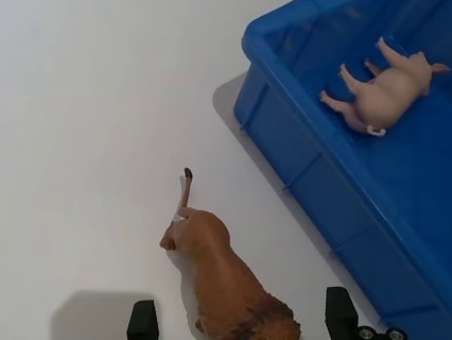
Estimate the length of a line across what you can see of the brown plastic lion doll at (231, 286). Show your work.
True size ≈ 3.1 cm
Edge pixels: (196, 313), (251, 272)
Size in the image = √((251 - 196)² + (313 - 272)²) = 69 px
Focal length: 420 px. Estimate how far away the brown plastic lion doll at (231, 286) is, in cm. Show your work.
Distance from the camera = focal length × true size / size in the image = 420 × 3.1 / 69 = 18.9 cm
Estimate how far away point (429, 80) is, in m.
0.289
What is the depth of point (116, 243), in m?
0.222
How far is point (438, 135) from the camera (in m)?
0.301
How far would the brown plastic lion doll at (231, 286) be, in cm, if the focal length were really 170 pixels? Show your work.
Distance from the camera = focal length × true size / size in the image = 170 × 3.1 / 69 = 7.6 cm
